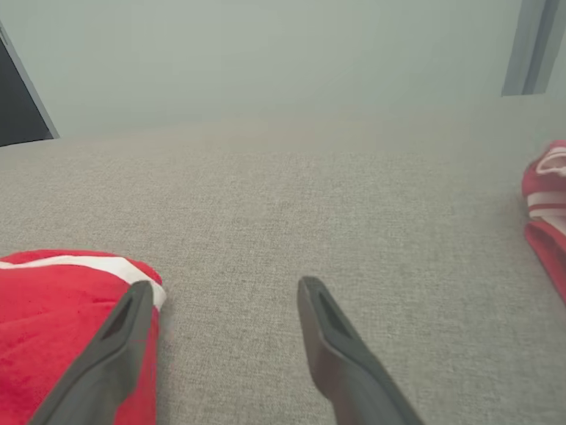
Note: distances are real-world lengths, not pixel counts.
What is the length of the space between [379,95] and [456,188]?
1.609ft

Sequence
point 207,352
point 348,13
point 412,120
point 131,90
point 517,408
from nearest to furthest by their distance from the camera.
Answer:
point 517,408 < point 207,352 < point 412,120 < point 348,13 < point 131,90

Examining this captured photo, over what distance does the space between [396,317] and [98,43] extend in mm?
809

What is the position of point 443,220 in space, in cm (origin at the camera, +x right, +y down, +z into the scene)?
(9.3, 0.6, 23.3)

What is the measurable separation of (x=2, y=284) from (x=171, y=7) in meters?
0.663

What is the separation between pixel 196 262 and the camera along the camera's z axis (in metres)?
0.233

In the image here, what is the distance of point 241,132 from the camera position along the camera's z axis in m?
0.413

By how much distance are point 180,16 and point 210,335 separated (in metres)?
0.673

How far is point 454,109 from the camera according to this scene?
1.228 feet

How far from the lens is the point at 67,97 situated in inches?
32.18

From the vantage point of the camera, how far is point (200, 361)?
0.173 metres

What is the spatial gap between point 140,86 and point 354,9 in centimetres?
43.9

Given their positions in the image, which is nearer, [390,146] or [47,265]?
[47,265]

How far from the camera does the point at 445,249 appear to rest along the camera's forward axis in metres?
0.213

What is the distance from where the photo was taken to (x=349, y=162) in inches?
12.12

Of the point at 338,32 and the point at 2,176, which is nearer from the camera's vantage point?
the point at 2,176

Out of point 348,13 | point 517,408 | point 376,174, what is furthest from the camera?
point 348,13

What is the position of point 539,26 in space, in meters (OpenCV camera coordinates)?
(0.369, -0.269, 0.617)

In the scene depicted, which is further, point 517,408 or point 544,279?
point 544,279

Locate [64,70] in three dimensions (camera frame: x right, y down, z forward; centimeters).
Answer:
(-48.8, -32.1, 77.9)

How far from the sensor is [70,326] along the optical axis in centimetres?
14.3

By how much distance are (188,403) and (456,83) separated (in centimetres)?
68.2

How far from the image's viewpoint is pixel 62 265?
17.0cm
